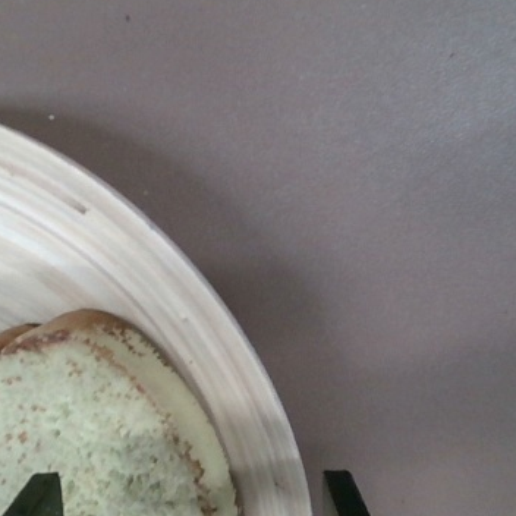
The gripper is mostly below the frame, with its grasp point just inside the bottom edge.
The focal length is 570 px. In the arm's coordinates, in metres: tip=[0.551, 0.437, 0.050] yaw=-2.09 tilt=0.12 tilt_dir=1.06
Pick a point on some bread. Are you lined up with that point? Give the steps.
Bread: at (74, 396)
Going straight down, the gripper lands at: (191, 491)
Error right in the picture ≈ -0.035 m
Error up in the picture ≈ 0.027 m
Picture right, in the arm's axes = (cos(yaw), sin(yaw)) = (cos(-2.09), sin(-2.09)) = (-0.496, -0.868)
Picture up, in the arm's axes = (-sin(yaw), cos(yaw)) = (0.868, -0.496)
Move = error right × picture right + error up × picture up = -0.035 × (-0.496, -0.868) + 0.027 × (0.868, -0.496) = (0.041, 0.017) m
New position = tip + move = (0.551, 0.437) + (0.041, 0.017) = (0.592, 0.454) m
Distance to move = √(0.041² + 0.017²) = 0.044 m
Lined up (within 0.02 m)? 0.044 ≥ 0.02, so no
